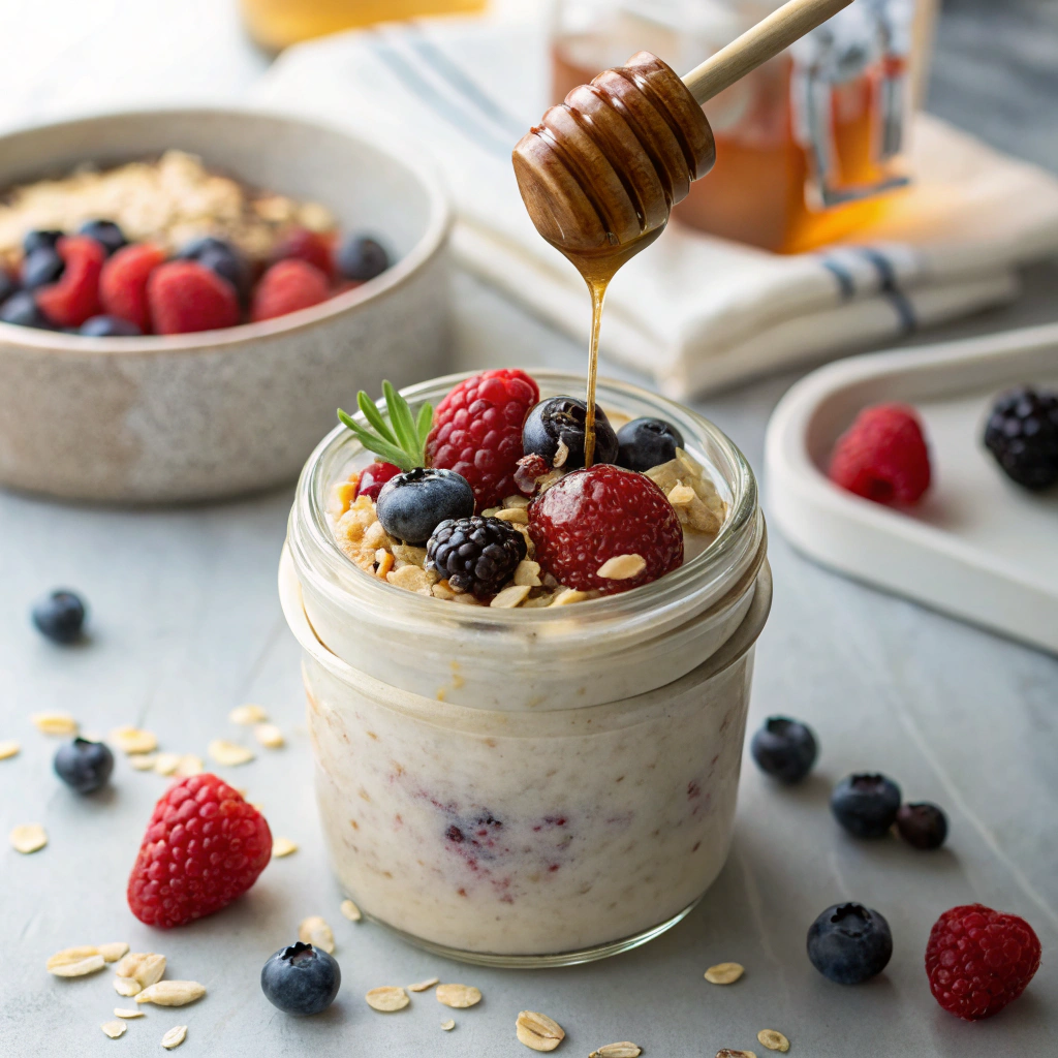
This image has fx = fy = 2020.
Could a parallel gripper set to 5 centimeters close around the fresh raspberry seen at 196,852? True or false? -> True
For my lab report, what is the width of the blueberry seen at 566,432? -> Around 1.7 centimeters
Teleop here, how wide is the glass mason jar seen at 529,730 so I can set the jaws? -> Around 9.6 centimeters
